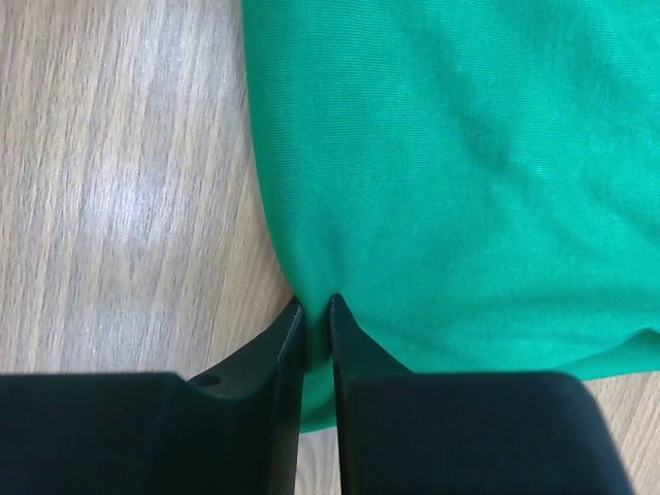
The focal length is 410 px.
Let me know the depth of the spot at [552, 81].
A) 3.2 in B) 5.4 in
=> B) 5.4 in
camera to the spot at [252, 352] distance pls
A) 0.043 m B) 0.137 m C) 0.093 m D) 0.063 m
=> C) 0.093 m
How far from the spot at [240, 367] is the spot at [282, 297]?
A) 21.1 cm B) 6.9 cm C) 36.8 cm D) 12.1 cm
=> B) 6.9 cm
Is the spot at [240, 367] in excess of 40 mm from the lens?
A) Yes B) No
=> A) Yes
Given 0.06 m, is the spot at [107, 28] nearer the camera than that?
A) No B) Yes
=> A) No
